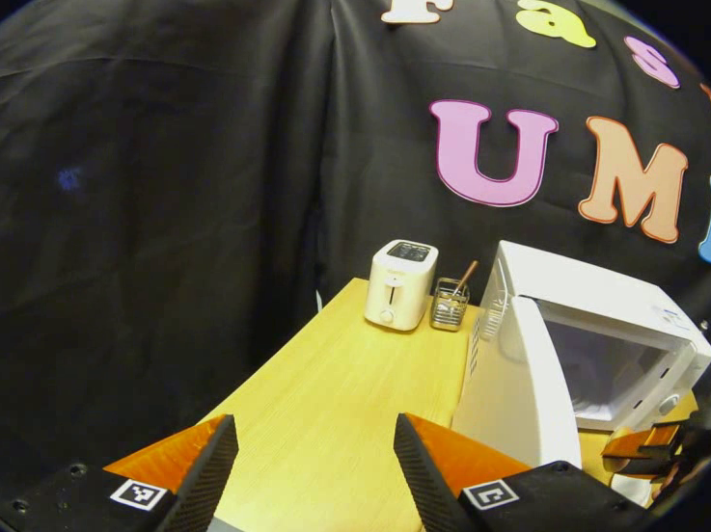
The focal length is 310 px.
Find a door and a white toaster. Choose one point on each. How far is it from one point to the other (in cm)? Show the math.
Door: pixel (516, 389), depth: about 20.2 cm
White toaster: pixel (401, 283), depth: about 57.7 cm
Difference across the image: about 10.1 cm
Depth difference = 57.7 - 20.2 = 37.5 cm
Straight-line distance = sqrt(difference across the image^2 + depth difference^2) = sqrt(10.1^2 + 37.5^2) = 38.8 cm
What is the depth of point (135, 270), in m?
0.429
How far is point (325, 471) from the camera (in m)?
0.312
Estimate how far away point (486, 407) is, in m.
0.263
